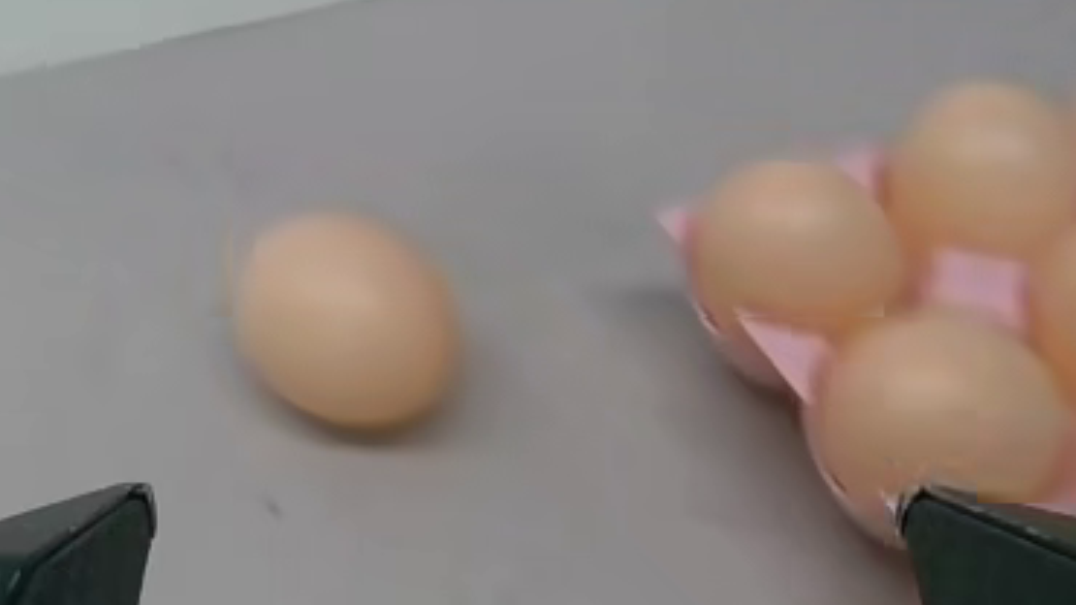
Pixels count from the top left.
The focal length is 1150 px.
Q1. Find the distance between the carton and the camera. Answer in cm.
A1. 20.9 cm

Q2. The loose egg less wide than 2 cm?
A2. no

Q3. please estimate depth for the loose egg
Answer in cm.
A3. 20.8 cm

